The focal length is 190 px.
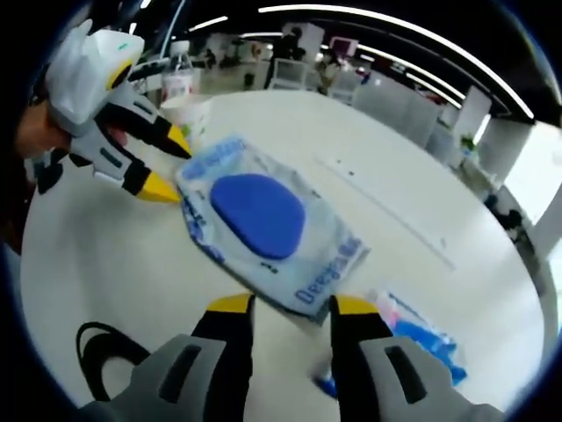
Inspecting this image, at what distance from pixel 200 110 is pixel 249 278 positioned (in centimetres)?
21.1

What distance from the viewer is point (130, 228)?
0.141m

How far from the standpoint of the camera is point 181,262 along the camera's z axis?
137 mm

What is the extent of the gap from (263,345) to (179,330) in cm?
6.4

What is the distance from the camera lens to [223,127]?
316mm

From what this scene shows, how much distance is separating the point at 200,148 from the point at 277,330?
0.254 m

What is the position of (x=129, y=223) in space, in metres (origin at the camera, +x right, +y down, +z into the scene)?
(-0.170, 0.010, 0.144)

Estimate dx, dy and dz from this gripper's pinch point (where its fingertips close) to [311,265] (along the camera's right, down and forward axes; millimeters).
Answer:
(7, -12, 25)

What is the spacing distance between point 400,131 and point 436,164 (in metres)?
0.401

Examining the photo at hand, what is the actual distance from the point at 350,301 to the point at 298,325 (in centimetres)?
5.7

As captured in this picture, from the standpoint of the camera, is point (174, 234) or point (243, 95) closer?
point (174, 234)

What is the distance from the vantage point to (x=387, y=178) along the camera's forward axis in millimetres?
309

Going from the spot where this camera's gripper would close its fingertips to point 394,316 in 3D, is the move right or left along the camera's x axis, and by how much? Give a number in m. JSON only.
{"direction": "right", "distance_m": 0.089}

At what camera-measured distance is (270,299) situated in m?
0.135

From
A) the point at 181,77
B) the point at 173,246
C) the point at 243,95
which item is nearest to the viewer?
the point at 173,246

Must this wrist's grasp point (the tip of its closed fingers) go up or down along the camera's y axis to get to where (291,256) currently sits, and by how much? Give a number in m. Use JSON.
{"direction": "up", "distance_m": 0.019}

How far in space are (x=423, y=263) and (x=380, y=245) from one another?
0.073m

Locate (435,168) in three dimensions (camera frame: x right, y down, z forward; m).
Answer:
(0.494, -0.155, 0.475)

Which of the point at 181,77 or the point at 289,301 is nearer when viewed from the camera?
the point at 289,301

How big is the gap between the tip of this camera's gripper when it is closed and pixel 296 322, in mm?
28

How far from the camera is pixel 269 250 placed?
0.501 feet

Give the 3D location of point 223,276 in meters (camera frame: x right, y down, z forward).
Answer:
(-0.053, 0.051, 0.139)

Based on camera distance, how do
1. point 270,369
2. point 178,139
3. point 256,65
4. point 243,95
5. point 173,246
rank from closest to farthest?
1. point 270,369
2. point 173,246
3. point 178,139
4. point 243,95
5. point 256,65

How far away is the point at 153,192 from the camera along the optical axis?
13.5 cm

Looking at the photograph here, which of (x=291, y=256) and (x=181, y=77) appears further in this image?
(x=181, y=77)

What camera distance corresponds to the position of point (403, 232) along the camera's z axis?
0.721ft

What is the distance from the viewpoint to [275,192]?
0.195 metres
